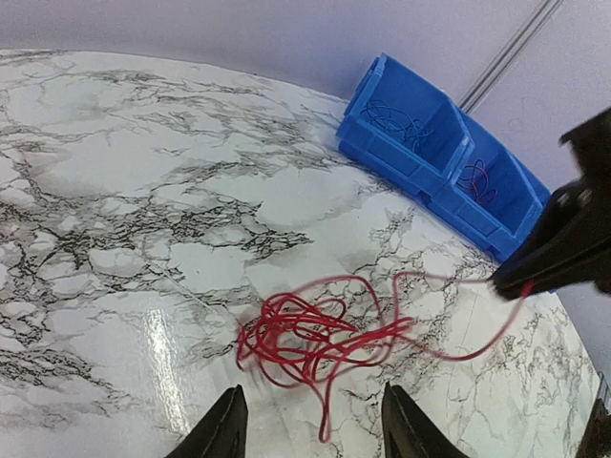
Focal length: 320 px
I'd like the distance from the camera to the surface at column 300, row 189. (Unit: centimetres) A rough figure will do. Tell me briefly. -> The range from the camera to the surface at column 300, row 189 is 33cm.
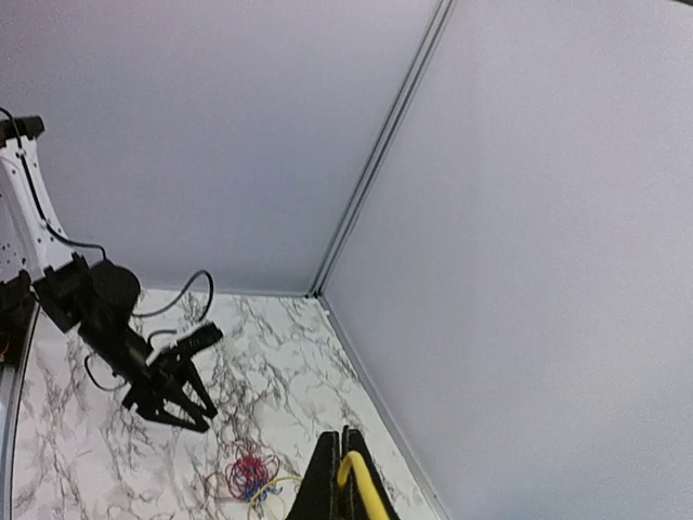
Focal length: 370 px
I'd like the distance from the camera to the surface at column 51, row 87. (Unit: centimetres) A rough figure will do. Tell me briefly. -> The range from the camera to the surface at column 51, row 87 is 52cm.
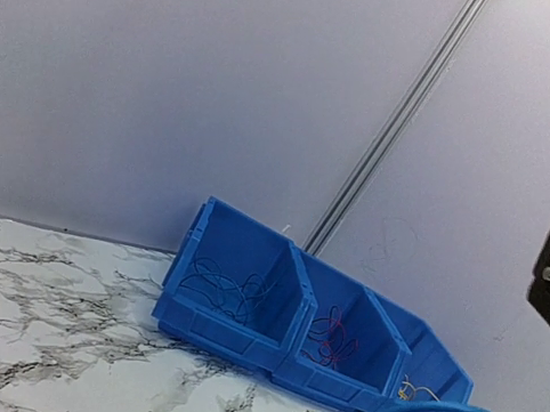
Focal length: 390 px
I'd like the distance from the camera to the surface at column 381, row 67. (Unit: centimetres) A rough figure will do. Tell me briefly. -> The range from the camera to the surface at column 381, row 67 is 72cm.
